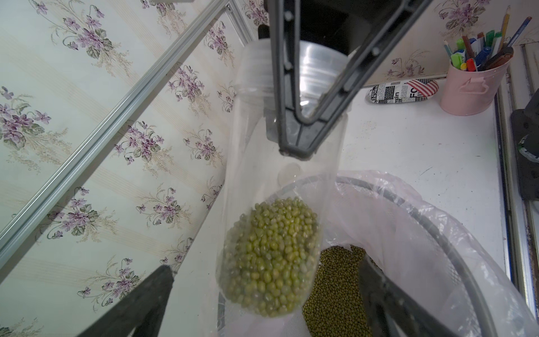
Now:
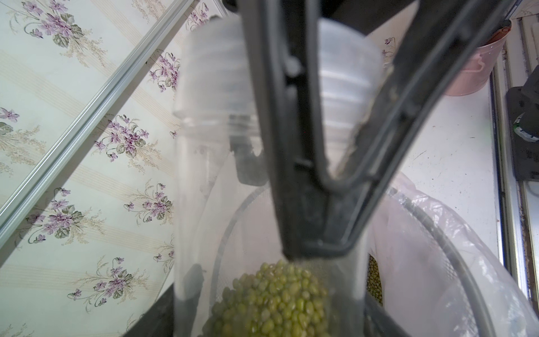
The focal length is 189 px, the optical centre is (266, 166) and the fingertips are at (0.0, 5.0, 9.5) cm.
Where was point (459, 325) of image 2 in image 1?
[464, 325]
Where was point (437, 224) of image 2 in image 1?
[442, 232]
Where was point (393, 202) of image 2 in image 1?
[401, 211]
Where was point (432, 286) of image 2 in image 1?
[438, 291]
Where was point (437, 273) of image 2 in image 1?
[442, 279]
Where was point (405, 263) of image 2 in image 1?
[412, 269]
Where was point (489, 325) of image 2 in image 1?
[490, 324]
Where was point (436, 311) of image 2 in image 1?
[442, 313]
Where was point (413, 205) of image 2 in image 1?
[420, 214]
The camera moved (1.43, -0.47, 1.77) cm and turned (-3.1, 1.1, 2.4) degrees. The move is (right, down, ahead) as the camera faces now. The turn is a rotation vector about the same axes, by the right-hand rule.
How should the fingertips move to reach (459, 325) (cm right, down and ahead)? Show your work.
Same point in image 1: (464, 325)
Lens distortion: small
Corrected for the turn = (464, 325) rotated by (3.1, -1.1, -2.4) degrees = (455, 298)
Shift in y = 298 - 325 = -27 px
Pixels from centre = 298 - 166 = 132 px
Depth = (focal length × move down - pixels from centre × move ahead) / shift = (189 × (-0.47) - 132 × 1.77) / (-27) = (-88.83 - 233.64) / (-27) = -322.47 / (-27) = 11.9 cm
Right of the camera ≈ 12.2 cm
Down from the camera ≈ 9.4 cm
Offset = (right, down, depth) - fingertips = (12.2, 9.4, 11.9) - (0.0, 5.0, 9.5) = (12.2, 4.4, 2.4) cm
Between the fingers? no
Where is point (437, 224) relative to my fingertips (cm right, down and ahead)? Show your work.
Same point in image 1: (442, 232)
Lens distortion: small, but non-square pixels can throw off triangulation
Depth ≈ 14.1 cm
Right of the camera ≈ 12.8 cm
Down from the camera ≈ 4.1 cm
Offset = (right, down, depth) - fingertips = (12.8, 4.1, 14.1) - (0.0, 5.0, 9.5) = (12.8, -0.9, 4.6) cm
Between the fingers? no
